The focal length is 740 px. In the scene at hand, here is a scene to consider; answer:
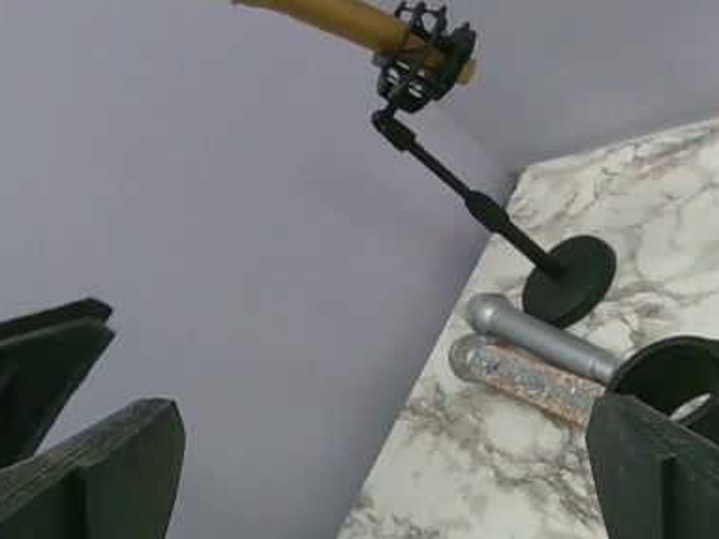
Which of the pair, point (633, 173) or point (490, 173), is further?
point (490, 173)

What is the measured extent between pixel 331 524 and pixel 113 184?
45.0cm

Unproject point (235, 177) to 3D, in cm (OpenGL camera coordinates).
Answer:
(-13.5, 10.0, -83.4)

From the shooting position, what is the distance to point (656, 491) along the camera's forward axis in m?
0.106

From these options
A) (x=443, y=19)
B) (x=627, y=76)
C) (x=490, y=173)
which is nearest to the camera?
(x=443, y=19)

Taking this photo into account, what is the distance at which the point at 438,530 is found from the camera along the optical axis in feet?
2.257

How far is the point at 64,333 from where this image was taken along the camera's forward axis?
12.15 inches

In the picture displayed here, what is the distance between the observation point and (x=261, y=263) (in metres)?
0.841

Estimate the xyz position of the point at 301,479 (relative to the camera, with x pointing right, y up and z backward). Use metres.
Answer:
(-0.067, -0.243, -0.844)

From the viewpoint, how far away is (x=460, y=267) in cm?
96.5

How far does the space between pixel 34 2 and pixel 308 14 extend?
1.040 feet

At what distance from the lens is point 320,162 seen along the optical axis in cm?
88.3

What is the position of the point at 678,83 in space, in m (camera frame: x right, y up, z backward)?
(0.315, 0.183, -0.716)

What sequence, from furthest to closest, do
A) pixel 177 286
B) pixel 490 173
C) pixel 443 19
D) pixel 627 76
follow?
pixel 490 173, pixel 177 286, pixel 627 76, pixel 443 19

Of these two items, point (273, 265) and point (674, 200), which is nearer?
point (674, 200)

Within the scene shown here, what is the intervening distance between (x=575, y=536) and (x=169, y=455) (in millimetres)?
496

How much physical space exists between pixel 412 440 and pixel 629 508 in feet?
2.312

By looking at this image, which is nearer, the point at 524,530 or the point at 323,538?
the point at 524,530

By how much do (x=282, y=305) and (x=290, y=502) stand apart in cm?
22.6

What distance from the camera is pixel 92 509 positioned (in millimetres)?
108

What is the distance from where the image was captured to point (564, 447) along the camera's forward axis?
0.623m

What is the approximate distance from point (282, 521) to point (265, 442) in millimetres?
94

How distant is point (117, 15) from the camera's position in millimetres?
788
